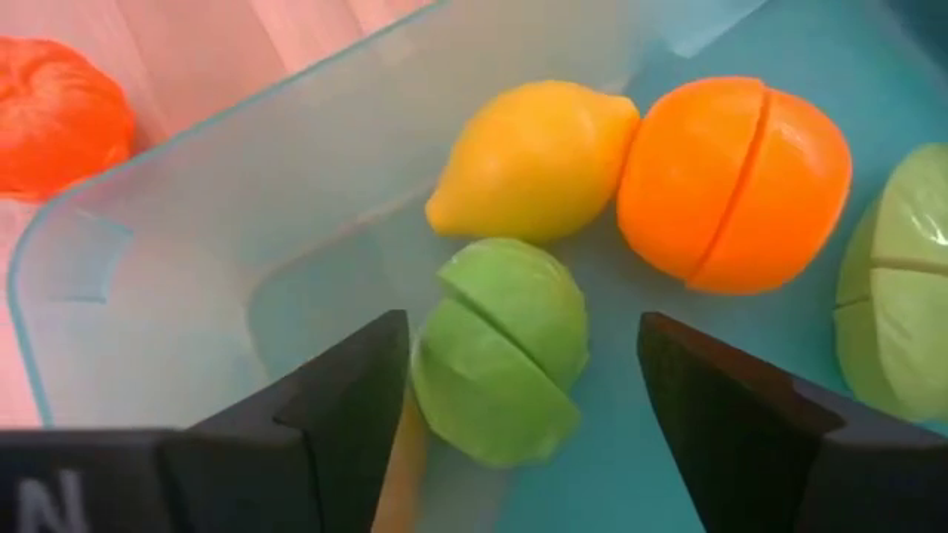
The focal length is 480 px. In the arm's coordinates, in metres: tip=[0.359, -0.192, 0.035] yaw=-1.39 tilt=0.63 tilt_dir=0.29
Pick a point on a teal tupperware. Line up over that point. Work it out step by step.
Teal tupperware: at (202, 267)
Spot straight below the gripper: (519, 343)
Error right in the image ≈ -0.110 m
Error up in the image ≈ 0.031 m
Image right, in the arm's axes = (cos(yaw), sin(yaw)) = (cos(-1.39), sin(-1.39)) = (0.180, -0.984)
Image up, in the arm's axes = (-sin(yaw), cos(yaw)) = (0.984, 0.180)
Move = error right * image right + error up * image up = -0.110 * (0.180, -0.984) + 0.031 * (0.984, 0.180) = (0.011, 0.114) m
New position = tip + move = (0.359, -0.192) + (0.011, 0.114) = (0.370, -0.078) m
Distance to move = sqrt(0.011^2 + 0.114^2) = 0.115 m
Lined up before the move (within 0.02 m)? 0.115 >= 0.02, so no
